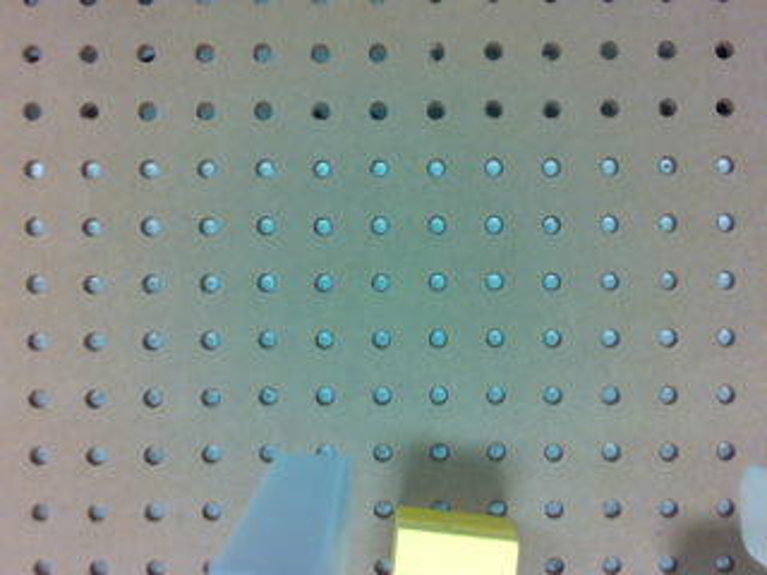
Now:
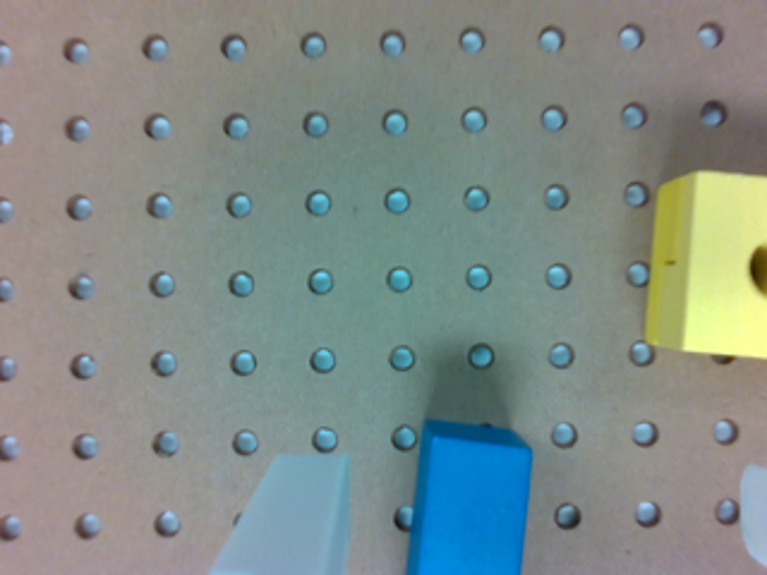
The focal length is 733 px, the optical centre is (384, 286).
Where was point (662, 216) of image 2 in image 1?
[395, 534]
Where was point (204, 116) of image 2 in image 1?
[74, 448]
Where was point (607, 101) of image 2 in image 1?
[364, 442]
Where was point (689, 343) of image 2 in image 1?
out of view
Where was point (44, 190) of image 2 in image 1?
out of view
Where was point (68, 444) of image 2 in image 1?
out of view
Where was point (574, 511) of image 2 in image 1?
out of view
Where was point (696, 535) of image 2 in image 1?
out of view
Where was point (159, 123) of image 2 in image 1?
[42, 452]
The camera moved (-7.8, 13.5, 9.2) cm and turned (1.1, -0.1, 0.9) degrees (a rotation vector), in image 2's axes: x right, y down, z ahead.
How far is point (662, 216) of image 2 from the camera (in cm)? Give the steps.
Match in image 1: (395, 534)
Lens distortion: small
Corrected for the turn = (395, 534) rotated by (-1.1, 0.1, -0.9) degrees = (400, 550)
Disparity in y = 550 - 216 = 334 px
Pixels from centre = 550 - 286 = 264 px
Depth = (focal length · move down - pixels from centre · move ahead) / disparity = (733 · 13.5 - 264 · 9.2) / 334 = (9895.5 - 2428.8) / 334 = 7466.7 / 334 = 22.4 cm
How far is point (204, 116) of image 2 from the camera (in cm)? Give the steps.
Match in image 1: (74, 448)
Lens distortion: small
Corrected for the turn = (74, 448) rotated by (-1.1, 0.1, -0.9) degrees = (77, 468)
Disparity in y = 468 - 116 = 352 px
Pixels from centre = 468 - 286 = 182 px
Depth = (focal length · move down - pixels from centre · move ahead) / disparity = (733 · 13.5 - 182 · 9.2) / 352 = (9895.5 - 1674.4) / 352 = 8221.1 / 352 = 23.4 cm
